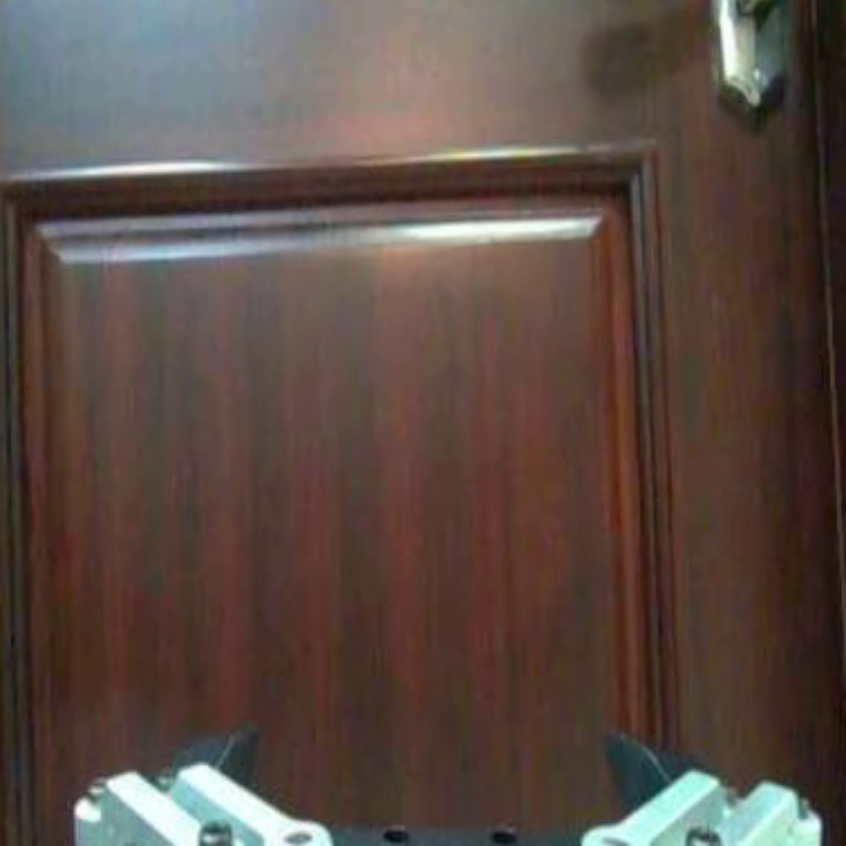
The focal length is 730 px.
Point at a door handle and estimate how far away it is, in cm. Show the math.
Pixel: (757, 32)
Opposite edges: (717, 35), (786, 35)
Span in pixels = 786 - 717 = 69 px
Real span ≈ 4.6 cm
Depth = focal length × real span / span in pixels = 730 × 4.6 / 69 = 48.7 cm
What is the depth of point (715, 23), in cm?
49.3
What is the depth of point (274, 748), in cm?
47.2
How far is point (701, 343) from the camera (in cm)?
48.9
